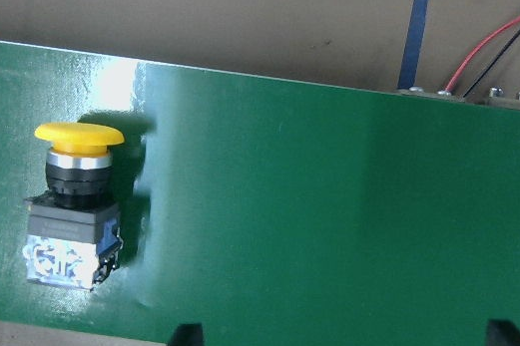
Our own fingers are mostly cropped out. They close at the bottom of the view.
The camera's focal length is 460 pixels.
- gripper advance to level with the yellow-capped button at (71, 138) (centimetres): 6.9
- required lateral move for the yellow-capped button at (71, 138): left
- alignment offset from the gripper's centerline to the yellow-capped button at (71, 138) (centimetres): left 12.5, then up 6.4
